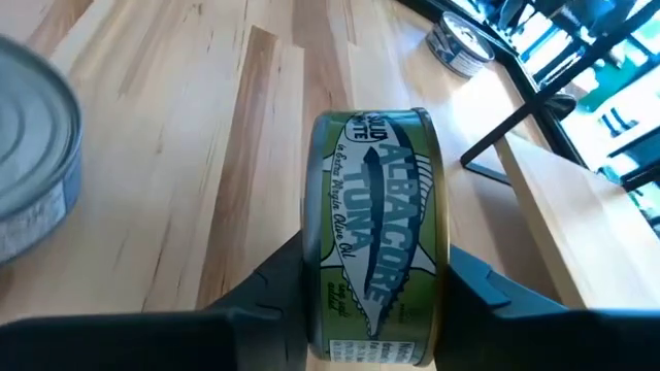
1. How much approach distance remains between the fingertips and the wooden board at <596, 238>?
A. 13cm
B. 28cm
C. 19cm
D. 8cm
A.
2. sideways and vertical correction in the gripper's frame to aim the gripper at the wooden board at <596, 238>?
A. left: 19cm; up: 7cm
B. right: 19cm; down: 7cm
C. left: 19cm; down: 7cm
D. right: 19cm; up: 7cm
B.
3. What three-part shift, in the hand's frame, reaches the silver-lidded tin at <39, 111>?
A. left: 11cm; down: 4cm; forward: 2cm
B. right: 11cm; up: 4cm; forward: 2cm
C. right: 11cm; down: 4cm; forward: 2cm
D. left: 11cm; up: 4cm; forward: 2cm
D.
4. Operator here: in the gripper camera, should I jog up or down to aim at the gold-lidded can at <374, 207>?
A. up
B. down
A.
